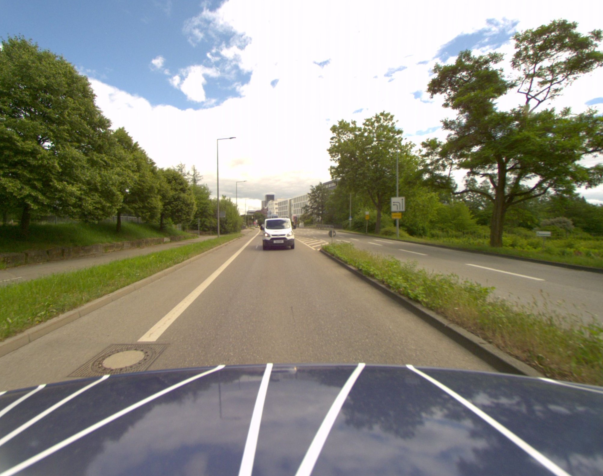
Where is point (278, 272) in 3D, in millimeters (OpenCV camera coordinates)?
(-854, 1149, 9177)

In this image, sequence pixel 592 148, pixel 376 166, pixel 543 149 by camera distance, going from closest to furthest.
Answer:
pixel 543 149 < pixel 592 148 < pixel 376 166

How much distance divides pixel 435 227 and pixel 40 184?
68.4 meters

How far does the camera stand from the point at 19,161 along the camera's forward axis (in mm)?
10497

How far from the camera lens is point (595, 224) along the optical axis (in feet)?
241

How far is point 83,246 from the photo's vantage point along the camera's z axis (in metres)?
16.1

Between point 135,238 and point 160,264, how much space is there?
54.0 ft

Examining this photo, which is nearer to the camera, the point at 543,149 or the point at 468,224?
the point at 543,149

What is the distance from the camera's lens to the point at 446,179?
19.0 metres

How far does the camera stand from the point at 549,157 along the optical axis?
12856mm

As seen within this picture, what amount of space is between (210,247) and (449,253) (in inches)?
541

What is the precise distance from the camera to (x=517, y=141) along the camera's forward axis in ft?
43.4

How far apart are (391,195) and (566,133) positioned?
19.2 meters

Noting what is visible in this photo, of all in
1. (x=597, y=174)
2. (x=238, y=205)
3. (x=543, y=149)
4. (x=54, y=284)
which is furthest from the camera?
(x=238, y=205)

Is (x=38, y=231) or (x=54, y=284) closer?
(x=54, y=284)

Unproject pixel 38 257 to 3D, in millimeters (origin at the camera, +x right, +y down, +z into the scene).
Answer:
(-13447, 1001, 12410)

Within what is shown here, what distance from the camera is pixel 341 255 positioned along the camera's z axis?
10.9m

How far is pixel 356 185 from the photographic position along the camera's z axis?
3403 cm

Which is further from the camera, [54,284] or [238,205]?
[238,205]

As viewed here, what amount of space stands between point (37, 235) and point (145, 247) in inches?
342

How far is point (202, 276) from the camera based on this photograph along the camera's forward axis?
8.89 meters

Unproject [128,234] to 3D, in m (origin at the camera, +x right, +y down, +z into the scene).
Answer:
(-16.01, -0.32, 23.36)

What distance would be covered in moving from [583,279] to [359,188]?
31.1 m
